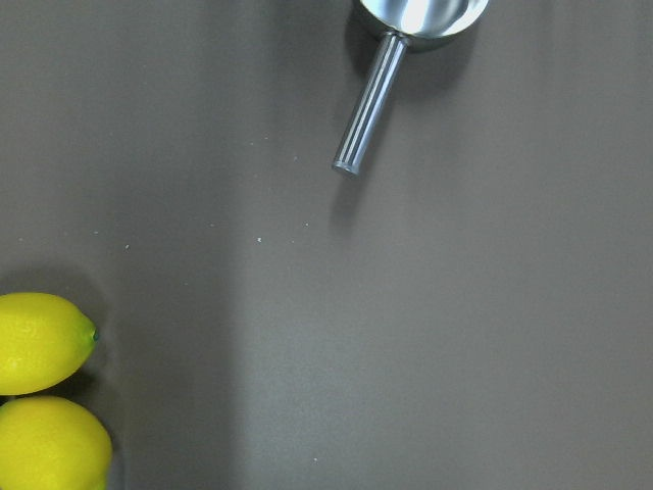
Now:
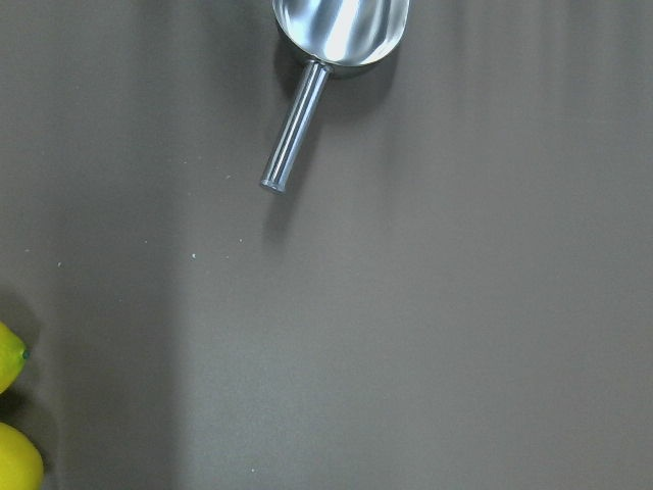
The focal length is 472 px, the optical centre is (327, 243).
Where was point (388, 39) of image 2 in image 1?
[470, 9]
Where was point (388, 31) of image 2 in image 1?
[470, 2]
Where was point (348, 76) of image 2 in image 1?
[427, 49]
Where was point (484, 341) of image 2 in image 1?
[562, 336]
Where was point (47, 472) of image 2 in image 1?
[115, 453]
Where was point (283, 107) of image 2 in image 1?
[355, 84]
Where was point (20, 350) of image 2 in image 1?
[91, 332]
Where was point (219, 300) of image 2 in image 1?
[285, 286]
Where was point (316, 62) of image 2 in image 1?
[394, 34]
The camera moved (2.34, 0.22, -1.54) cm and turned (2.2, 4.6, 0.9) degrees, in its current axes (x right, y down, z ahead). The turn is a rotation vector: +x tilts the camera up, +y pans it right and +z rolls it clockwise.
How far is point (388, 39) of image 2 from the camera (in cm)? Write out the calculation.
Match in image 1: (470, 9)
Lens distortion: small
Without the rotation = (470, 9) rotated by (-2.2, -4.6, -0.9) degrees = (424, 34)
Parallax in x = 424 - 388 = 36 px
Pixels from centre = 424 - 327 = 97 px
Depth = (focal length * move right - pixels from centre * move ahead) / parallax = (472 * 2.34 - 97 * (-1.54)) / 36 = (1104.48 - (-149.38)) / 36 = 1253.86 / 36 = 34.8 cm
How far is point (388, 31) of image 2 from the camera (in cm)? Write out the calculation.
Match in image 1: (470, 2)
Lens distortion: small
Without the rotation = (470, 2) rotated by (-2.2, -4.6, -0.9) degrees = (424, 27)
Parallax in x = 424 - 388 = 36 px
Pixels from centre = 424 - 327 = 97 px
Depth = (focal length * move right - pixels from centre * move ahead) / parallax = (472 * 2.34 - 97 * (-1.54)) / 36 = (1104.48 - (-149.38)) / 36 = 1253.86 / 36 = 34.8 cm
